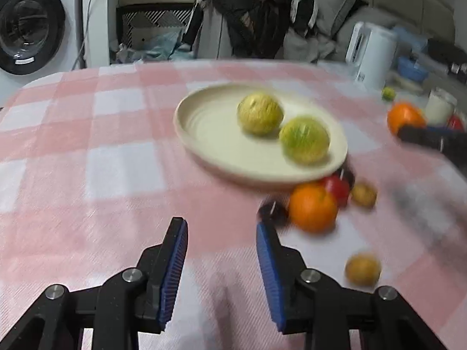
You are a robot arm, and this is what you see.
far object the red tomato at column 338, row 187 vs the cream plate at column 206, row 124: the cream plate
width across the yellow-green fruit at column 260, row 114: 4.8 centimeters
